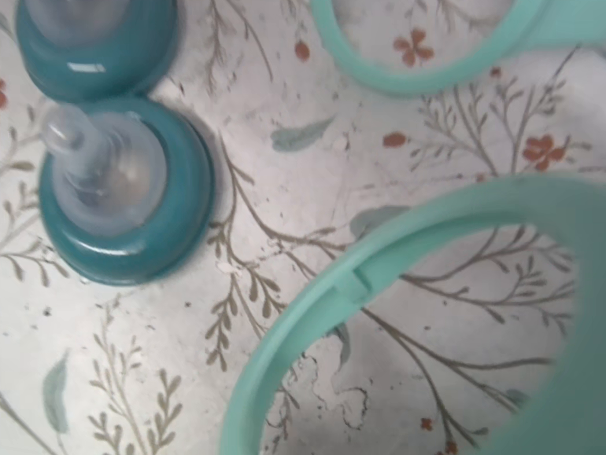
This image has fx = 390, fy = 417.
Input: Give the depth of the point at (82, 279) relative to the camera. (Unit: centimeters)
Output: 14 cm
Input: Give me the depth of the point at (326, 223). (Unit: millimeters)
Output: 150 mm
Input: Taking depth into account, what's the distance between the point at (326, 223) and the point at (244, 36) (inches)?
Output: 3 in
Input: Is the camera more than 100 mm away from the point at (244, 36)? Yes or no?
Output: yes
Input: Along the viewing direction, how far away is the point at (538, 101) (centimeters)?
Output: 17 cm
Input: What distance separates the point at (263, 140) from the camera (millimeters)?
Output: 156 mm
